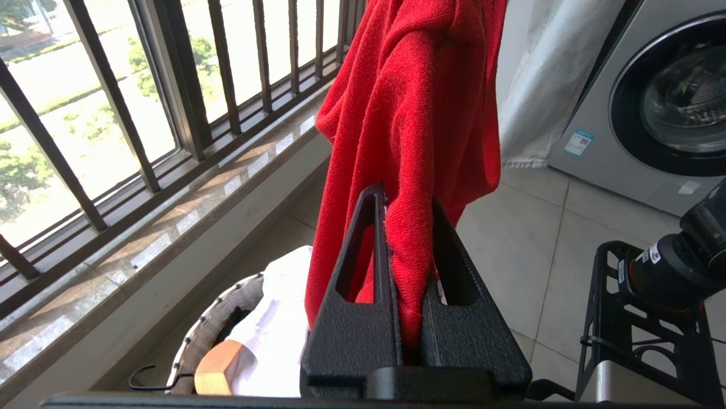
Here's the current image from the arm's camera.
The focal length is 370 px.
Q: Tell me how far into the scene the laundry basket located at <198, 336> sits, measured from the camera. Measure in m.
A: Its depth is about 0.617 m.
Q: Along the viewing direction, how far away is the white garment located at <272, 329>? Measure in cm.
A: About 62.3 cm.
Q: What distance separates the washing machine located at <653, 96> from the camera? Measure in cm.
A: Approximately 119.2 cm.
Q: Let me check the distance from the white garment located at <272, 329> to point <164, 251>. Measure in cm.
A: My estimate is 33.6 cm.
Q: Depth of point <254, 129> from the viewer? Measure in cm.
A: It's roughly 102.3 cm from the lens.
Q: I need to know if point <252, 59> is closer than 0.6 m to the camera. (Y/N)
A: N
